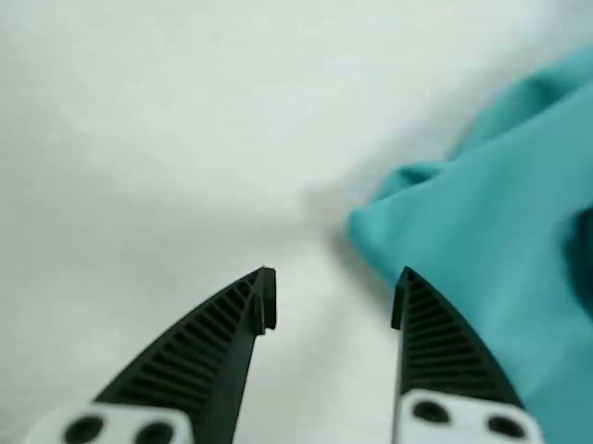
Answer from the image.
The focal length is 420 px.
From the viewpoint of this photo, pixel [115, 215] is 15.9 cm away.
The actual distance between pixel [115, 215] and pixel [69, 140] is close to 3.1 cm.
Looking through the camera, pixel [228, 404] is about 9.3 cm away.
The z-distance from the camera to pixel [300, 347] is 17.7 cm.
